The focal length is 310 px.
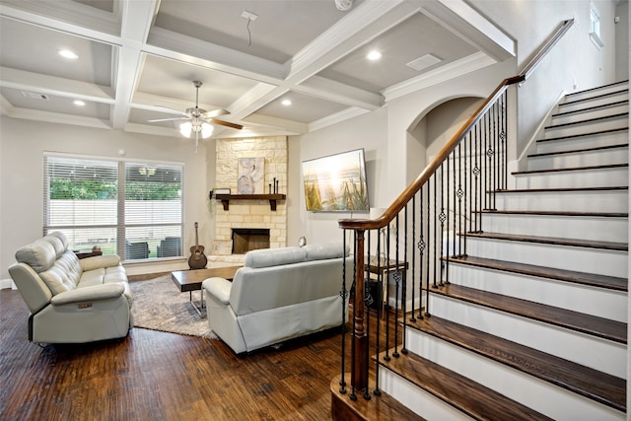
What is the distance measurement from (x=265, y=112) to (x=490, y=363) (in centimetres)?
485

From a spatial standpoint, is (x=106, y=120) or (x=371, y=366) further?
(x=106, y=120)

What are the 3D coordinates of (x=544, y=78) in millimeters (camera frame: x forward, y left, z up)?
(3629, -2677, 1543)

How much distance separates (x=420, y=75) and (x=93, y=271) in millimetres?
5250

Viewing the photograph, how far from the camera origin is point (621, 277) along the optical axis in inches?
72.1

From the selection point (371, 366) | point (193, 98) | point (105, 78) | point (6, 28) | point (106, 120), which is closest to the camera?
point (371, 366)

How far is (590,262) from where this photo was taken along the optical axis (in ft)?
6.35

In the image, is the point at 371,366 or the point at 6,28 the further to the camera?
the point at 6,28

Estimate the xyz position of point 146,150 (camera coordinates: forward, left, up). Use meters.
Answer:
(6.29, 3.42, 1.22)

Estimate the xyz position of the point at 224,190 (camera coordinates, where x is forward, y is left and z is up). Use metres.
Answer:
(6.60, 1.94, 0.42)

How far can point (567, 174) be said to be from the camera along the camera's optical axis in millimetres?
2670

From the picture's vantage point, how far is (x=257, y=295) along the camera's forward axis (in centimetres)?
282

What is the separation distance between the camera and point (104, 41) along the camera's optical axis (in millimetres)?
2854

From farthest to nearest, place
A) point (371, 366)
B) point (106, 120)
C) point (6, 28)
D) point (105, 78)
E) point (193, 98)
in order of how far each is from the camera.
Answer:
point (106, 120) → point (193, 98) → point (105, 78) → point (6, 28) → point (371, 366)

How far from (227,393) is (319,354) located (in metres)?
0.95

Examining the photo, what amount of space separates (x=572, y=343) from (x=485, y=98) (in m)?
2.77

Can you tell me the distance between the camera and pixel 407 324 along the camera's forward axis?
2072mm

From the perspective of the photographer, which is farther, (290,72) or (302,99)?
(302,99)

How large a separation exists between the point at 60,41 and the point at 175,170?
11.9 feet

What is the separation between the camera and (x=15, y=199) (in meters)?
5.25

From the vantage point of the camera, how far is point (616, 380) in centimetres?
142

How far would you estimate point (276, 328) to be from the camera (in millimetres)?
3000

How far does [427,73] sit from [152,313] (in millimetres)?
4621
